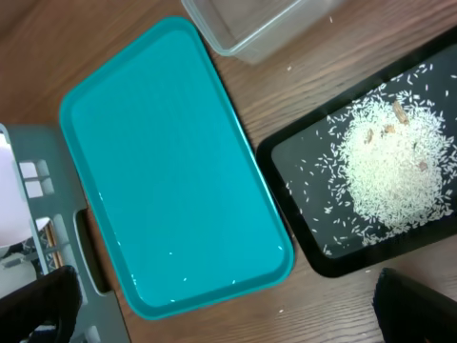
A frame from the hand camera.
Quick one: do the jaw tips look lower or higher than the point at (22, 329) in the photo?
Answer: The jaw tips are higher in the photo.
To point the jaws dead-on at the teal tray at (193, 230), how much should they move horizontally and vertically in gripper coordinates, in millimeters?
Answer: Go 51 millimeters to the left and 210 millimeters down.
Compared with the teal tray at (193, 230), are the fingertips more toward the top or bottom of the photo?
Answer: The fingertips are closer to the bottom edge than the teal tray at (193, 230).
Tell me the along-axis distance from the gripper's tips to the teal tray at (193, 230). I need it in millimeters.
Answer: 322 millimeters in the pointing direction.
